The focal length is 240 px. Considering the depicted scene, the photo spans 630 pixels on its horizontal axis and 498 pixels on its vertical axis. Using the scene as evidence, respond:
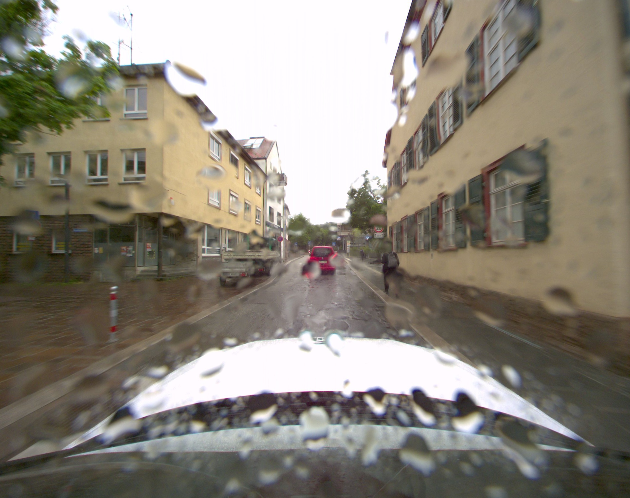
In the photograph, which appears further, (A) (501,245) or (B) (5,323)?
(B) (5,323)

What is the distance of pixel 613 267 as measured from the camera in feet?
9.22

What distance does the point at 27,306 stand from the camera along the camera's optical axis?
6.40 metres

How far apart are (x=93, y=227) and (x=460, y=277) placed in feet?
54.7

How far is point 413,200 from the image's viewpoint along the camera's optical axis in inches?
376

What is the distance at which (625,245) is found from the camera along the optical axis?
9.26 ft

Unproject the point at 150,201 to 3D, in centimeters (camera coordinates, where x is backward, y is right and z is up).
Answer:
(-1176, -842, 226)

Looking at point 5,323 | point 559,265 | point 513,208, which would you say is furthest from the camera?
point 5,323

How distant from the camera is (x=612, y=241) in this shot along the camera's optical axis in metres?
2.83

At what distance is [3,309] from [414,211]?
12.9 meters

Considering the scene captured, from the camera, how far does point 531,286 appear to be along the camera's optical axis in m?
3.85

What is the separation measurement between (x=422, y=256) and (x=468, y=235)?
9.86ft

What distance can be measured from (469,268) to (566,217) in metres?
2.49

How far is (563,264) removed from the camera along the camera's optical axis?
10.9ft

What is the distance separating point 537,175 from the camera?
12.0ft

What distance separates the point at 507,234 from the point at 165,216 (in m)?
14.8

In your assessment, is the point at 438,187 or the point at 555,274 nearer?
the point at 555,274

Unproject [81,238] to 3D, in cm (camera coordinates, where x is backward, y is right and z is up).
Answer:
(-1210, -1221, 45)

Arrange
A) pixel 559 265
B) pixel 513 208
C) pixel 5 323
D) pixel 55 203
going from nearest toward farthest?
pixel 559 265
pixel 513 208
pixel 5 323
pixel 55 203

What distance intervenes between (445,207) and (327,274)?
8788mm

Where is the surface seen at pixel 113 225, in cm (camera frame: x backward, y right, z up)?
(-1354, -1182, 125)

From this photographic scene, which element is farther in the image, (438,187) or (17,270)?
(17,270)

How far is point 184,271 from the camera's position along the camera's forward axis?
13.3 metres
